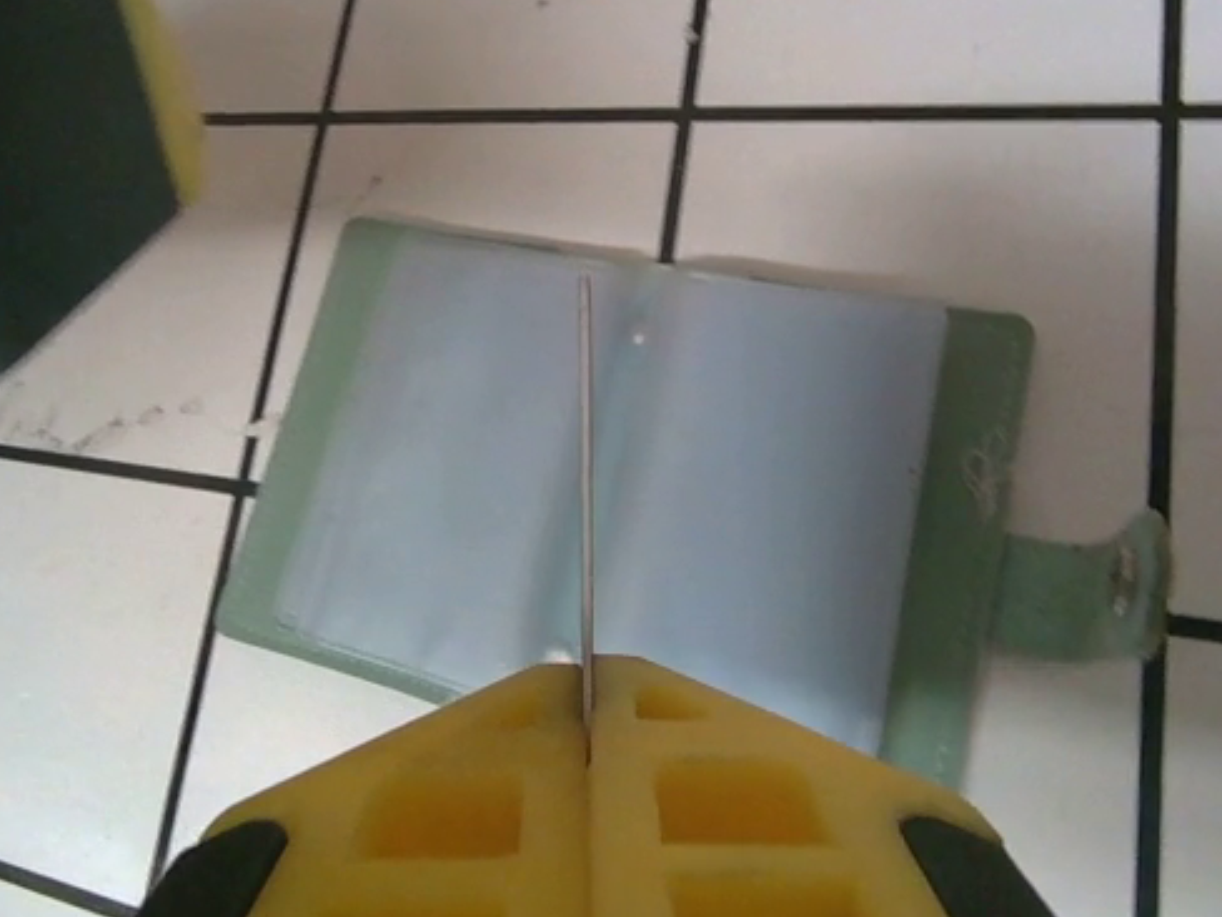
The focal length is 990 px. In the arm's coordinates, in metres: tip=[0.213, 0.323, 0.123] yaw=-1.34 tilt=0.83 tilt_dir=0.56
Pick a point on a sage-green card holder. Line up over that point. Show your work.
Sage-green card holder: pixel (807, 444)
Spot straight below the gripper: (771, 694)
Gap right in the picture ≈ 0.010 m
Gap up in the picture ≈ 0.048 m
Picture right, in the arm's axes = (cos(yaw), sin(yaw)) = (cos(-1.34), sin(-1.34)) = (0.229, -0.973)
Picture up, in the arm's axes = (-sin(yaw), cos(yaw)) = (0.973, 0.229)
Move = gap right × picture right + gap up × picture up = 0.010 × (0.229, -0.973) + 0.048 × (0.973, 0.229) = (0.049, 0.001) m
New position = tip + move = (0.213, 0.323) + (0.049, 0.001) = (0.262, 0.324) m
Length of the move = √(0.049² + 0.001²) = 0.049 m
Lined up before the move (within 0.02 m)? 0.049 ≥ 0.02, so no
